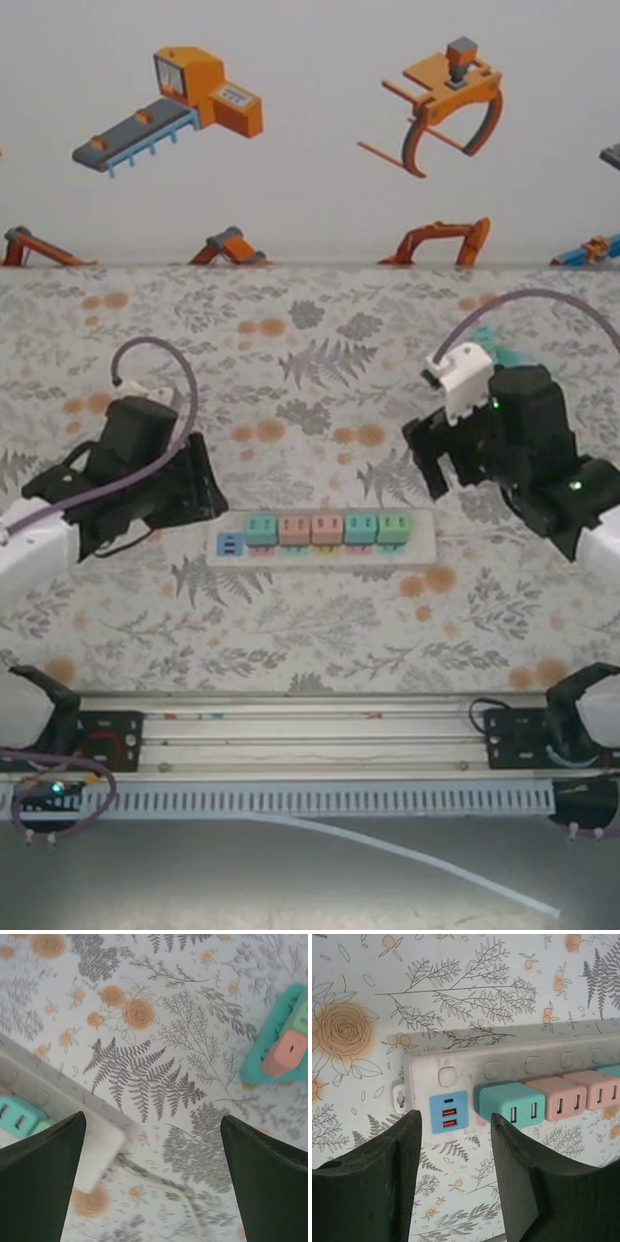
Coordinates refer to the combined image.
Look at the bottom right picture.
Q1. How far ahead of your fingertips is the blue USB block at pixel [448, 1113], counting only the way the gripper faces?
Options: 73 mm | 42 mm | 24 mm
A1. 42 mm

